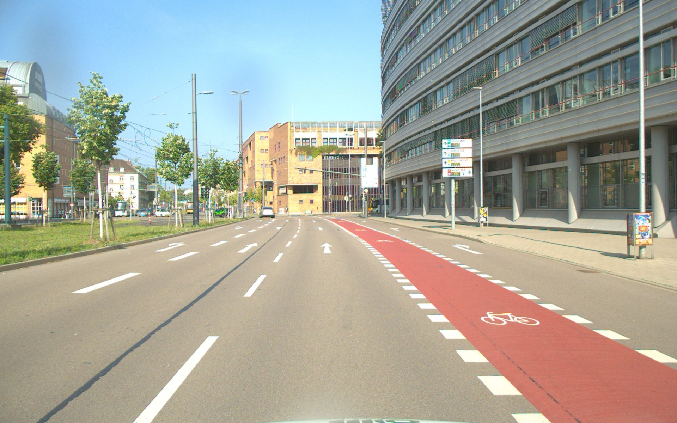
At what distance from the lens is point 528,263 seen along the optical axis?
604 inches

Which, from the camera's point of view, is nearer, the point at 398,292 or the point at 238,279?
the point at 398,292

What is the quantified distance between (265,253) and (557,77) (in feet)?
62.3

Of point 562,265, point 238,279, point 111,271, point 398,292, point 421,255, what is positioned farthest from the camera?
point 421,255

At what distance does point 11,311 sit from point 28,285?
2.82 meters

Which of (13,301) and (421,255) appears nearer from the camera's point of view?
(13,301)

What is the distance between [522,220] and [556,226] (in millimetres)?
3888

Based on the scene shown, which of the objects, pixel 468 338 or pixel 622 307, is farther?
pixel 622 307

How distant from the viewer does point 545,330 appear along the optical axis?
23.4 feet

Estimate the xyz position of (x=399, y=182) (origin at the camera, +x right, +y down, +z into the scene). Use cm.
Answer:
(623, -281, 6420)

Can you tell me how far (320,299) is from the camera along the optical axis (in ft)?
30.3

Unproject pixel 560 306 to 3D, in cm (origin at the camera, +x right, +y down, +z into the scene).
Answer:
(335, 146, 883)

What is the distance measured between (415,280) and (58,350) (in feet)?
23.8

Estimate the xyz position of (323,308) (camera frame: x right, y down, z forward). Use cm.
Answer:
(-30, 143, 851)

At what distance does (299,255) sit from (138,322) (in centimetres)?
997

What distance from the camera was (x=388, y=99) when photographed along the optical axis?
221ft

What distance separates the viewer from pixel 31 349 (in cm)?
590

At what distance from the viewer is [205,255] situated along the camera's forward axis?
56.4 ft

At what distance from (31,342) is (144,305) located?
7.88 feet

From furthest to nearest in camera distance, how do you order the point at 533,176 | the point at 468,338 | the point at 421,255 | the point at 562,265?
1. the point at 533,176
2. the point at 421,255
3. the point at 562,265
4. the point at 468,338

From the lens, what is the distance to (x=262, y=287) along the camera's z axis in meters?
10.5

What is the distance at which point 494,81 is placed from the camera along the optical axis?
36.1 meters

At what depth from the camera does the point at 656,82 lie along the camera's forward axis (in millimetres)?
22449
